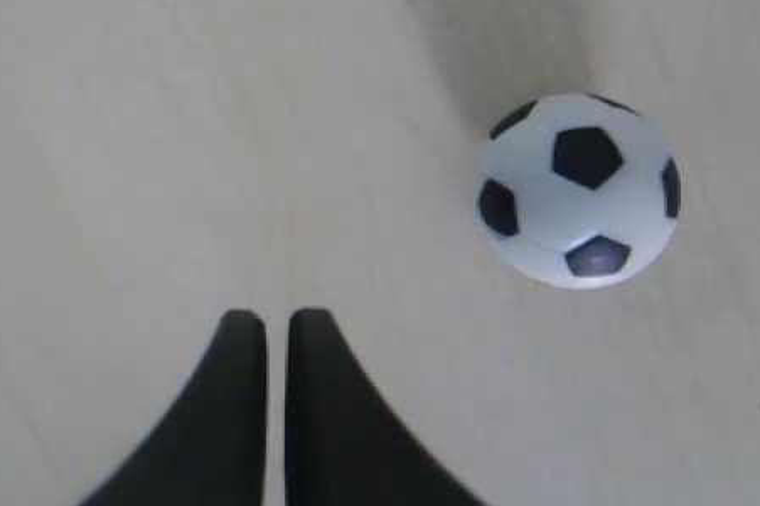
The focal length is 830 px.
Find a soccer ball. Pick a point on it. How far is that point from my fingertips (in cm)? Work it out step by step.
Where the fingertips would meet: at (278, 369), depth ≈ 12.0 cm
Soccer ball: at (578, 201), depth ≈ 13.4 cm
Forward = object depth - fingertip depth = 13.4 - 12.0 = 1.4 cm
Right of the fingertips ≈ 4.8 cm
Down from the fingertips ≈ -2.3 cm
Total distance = √(forward² + right² + down²) = √(1.4² + 4.8² + (-2.3)²) = 5.5 cm
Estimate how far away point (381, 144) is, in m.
0.170
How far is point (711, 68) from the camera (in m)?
0.159
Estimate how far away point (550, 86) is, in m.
0.164
